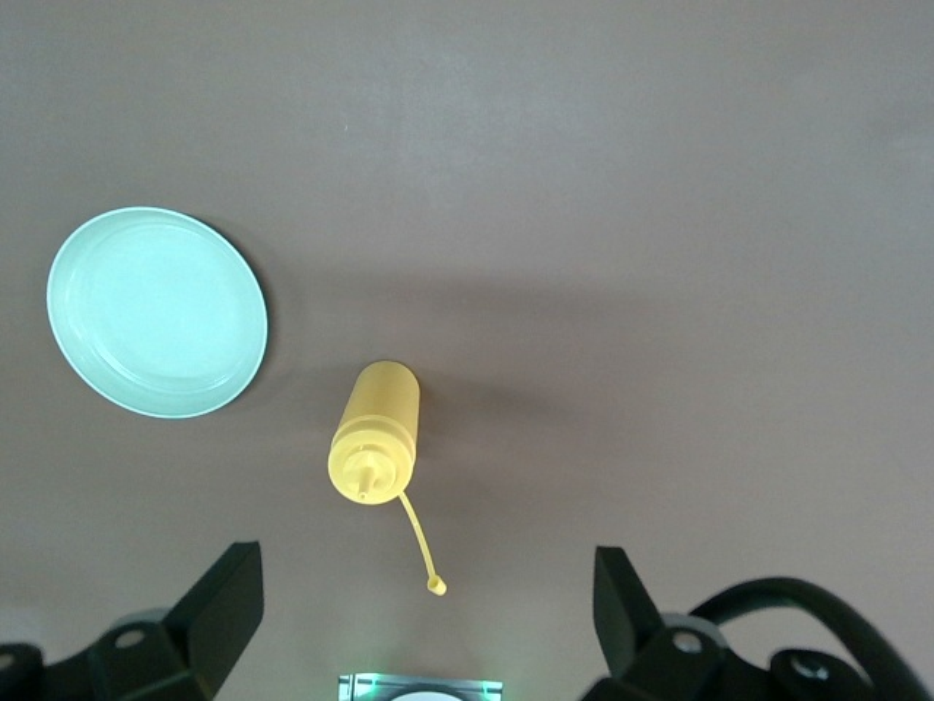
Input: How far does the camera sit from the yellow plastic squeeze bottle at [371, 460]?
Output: 40.2 centimeters
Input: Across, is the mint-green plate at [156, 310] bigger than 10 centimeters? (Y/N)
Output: Y
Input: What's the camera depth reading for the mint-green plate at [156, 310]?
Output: 53.4 centimeters
